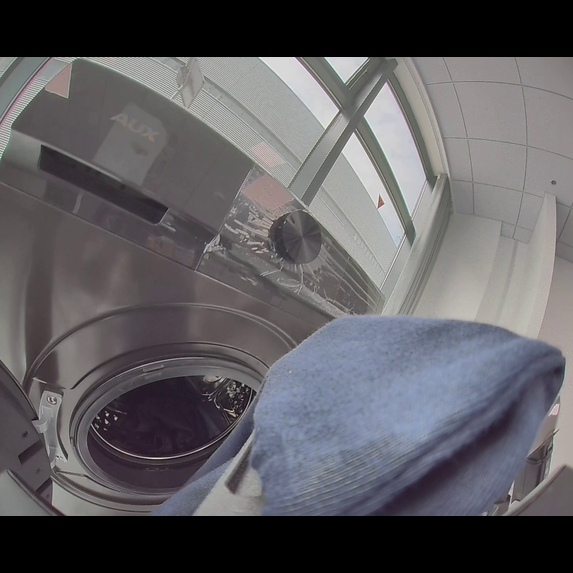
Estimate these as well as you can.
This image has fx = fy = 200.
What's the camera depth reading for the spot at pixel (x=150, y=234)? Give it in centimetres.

14.2 centimetres

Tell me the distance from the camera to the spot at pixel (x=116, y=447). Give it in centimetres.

22.2 centimetres

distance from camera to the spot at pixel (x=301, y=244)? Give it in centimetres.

21.7 centimetres

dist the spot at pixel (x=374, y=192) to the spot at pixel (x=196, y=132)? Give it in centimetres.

172.6 centimetres

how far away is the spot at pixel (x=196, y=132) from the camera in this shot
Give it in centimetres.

14.1 centimetres

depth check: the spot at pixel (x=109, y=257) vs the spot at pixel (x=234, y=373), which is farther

The spot at pixel (x=234, y=373)

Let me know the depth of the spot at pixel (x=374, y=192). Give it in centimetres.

153.3 centimetres

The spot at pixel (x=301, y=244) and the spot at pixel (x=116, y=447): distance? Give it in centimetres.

46.1 centimetres

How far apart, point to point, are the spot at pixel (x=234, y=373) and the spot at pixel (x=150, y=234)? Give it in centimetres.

18.6 centimetres

